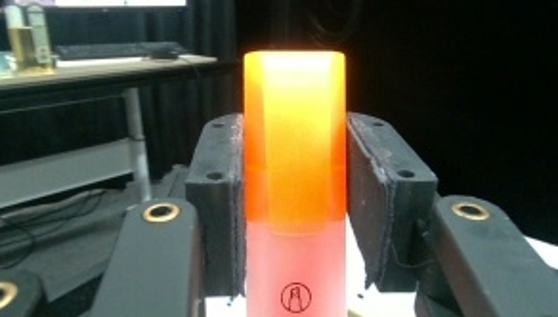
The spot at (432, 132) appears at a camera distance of 1.028 m.
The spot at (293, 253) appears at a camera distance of 0.089 m.
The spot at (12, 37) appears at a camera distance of 1.030 m.
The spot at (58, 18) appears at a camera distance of 1.611 m.
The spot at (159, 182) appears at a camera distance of 2.185 m.
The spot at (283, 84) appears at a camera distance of 0.085 m.
